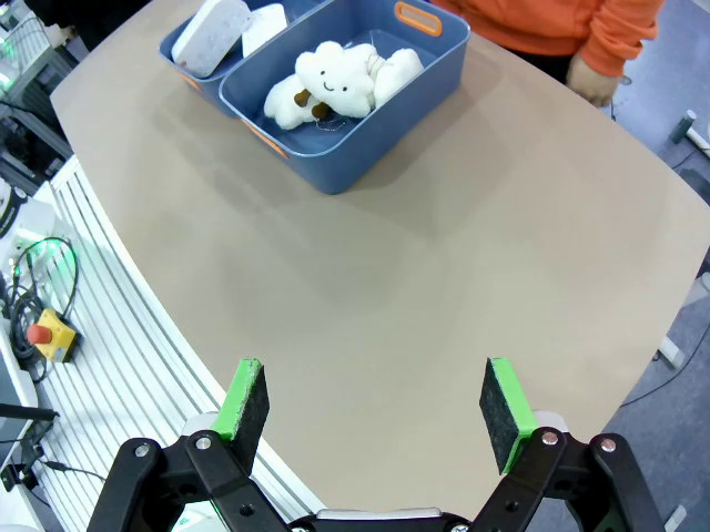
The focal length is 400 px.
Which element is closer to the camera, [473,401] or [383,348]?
[473,401]

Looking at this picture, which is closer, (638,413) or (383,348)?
(383,348)

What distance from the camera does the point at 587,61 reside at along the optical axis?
500 millimetres

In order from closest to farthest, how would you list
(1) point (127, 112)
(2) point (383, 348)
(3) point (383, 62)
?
(2) point (383, 348), (3) point (383, 62), (1) point (127, 112)

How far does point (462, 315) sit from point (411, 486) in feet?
0.603

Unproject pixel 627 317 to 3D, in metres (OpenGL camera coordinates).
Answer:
(0.302, -0.049, -0.375)

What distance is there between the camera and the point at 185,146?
1.775 ft

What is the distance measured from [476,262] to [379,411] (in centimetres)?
18.8

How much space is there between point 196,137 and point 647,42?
242.0cm

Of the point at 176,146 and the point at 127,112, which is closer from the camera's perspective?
the point at 176,146

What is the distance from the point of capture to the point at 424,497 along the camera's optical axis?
0.356 metres

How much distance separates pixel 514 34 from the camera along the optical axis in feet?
1.823

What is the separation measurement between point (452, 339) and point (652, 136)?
172.1cm

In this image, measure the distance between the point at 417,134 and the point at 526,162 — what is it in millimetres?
141

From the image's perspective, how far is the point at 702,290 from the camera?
112.0 centimetres

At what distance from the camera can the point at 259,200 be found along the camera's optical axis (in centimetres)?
48.9

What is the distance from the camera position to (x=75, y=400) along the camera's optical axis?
0.613 m

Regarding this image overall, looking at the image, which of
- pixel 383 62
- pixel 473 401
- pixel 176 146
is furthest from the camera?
pixel 176 146

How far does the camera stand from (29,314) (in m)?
0.674

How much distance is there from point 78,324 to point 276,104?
1.901 feet

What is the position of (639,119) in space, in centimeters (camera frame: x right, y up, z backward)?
(130.2, 71.0, -141.9)

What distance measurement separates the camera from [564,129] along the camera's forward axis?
45.6cm

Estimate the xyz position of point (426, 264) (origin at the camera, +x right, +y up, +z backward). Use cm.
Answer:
(7.6, 1.0, -43.0)
